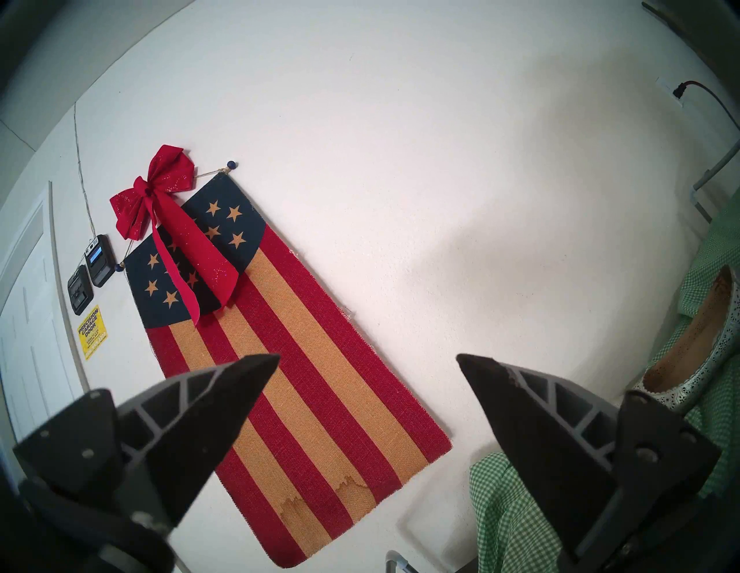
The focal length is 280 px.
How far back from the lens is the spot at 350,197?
0.550 meters
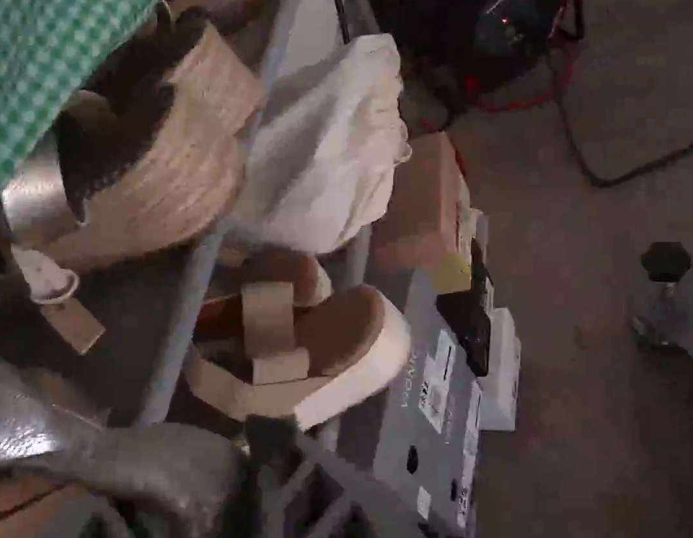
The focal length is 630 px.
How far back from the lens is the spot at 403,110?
1.491 meters
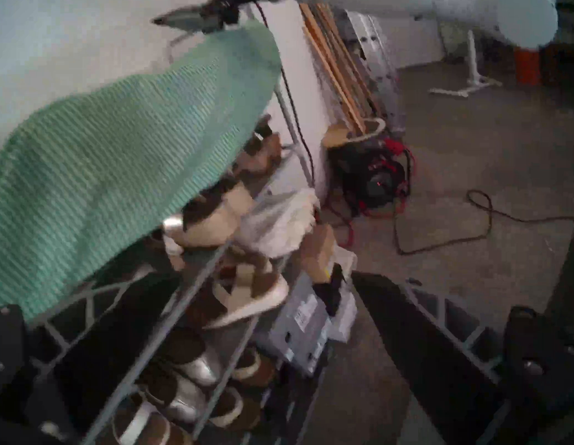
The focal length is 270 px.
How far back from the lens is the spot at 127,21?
0.555 meters
